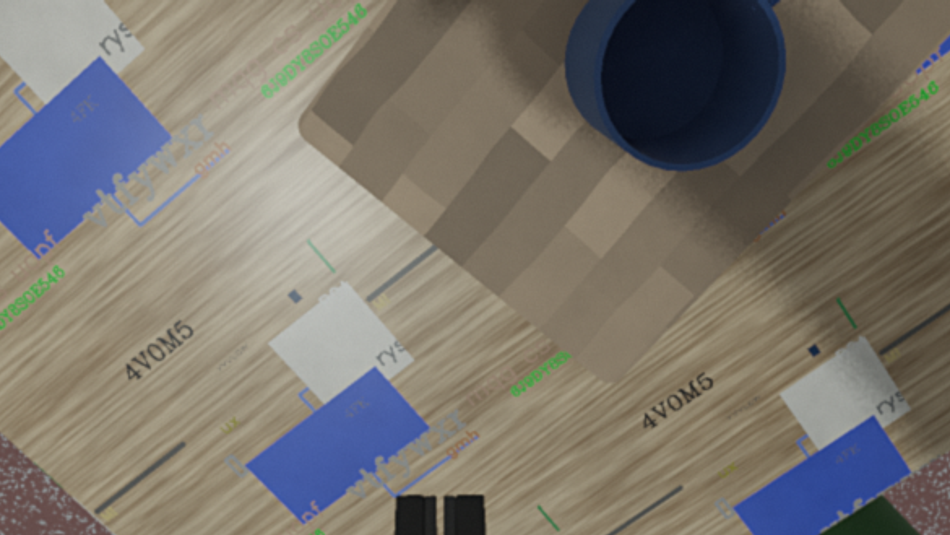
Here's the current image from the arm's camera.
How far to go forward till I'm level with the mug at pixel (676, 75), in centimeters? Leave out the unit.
35.2
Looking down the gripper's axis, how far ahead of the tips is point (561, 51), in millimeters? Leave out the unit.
358
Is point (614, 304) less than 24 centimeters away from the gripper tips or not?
no
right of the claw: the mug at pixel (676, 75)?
yes
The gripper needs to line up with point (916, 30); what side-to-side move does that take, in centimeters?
24.0 right
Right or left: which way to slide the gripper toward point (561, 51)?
right
